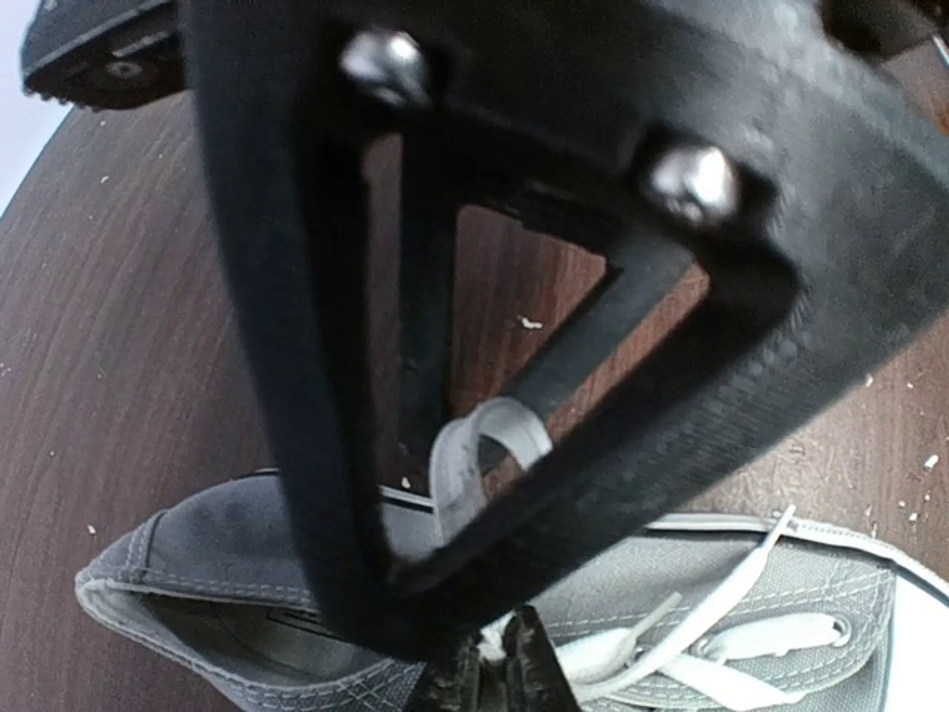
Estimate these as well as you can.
- how far is the grey shoe off the gripper line vertically in the hand cam
(Unit: millimeters) No need to be exact. Count down as positive.
= +5
- right shift needed to reach the grey shoe? Return a boolean.
= true
